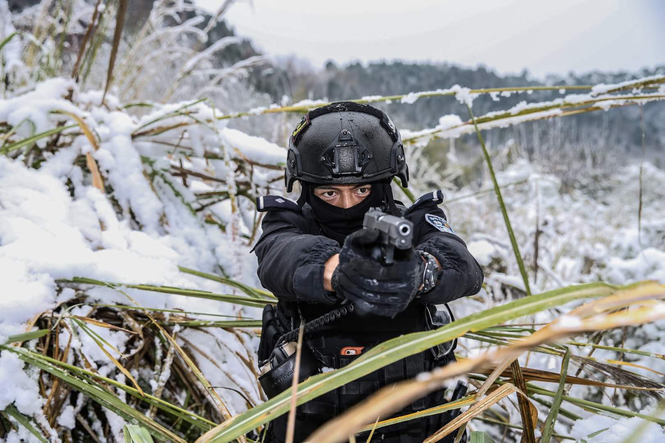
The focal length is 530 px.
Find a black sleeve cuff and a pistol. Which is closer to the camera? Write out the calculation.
Black sleeve cuff: pixel (315, 274), depth ≈ 95.5 cm
Pistol: pixel (389, 234), depth ≈ 81.0 cm
Depths: 81.0 < 95.5
Answer: pistol
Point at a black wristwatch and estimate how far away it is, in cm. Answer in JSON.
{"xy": [429, 272], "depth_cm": 95.4}
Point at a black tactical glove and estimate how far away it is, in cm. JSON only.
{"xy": [376, 275], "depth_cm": 84.8}
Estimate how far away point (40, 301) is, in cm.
120.5
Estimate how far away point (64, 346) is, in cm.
125.0
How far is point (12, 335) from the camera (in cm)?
113.6
